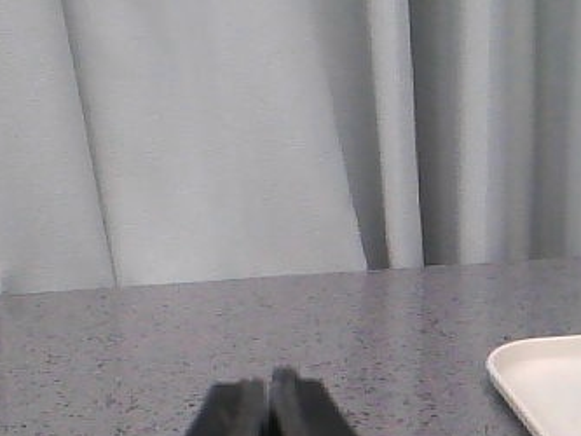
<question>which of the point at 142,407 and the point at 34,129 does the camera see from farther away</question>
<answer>The point at 34,129.</answer>
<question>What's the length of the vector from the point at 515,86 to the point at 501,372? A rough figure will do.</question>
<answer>About 12 inches.</answer>
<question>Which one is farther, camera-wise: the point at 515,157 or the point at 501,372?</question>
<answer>The point at 515,157.</answer>
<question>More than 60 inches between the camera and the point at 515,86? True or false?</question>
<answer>False.</answer>
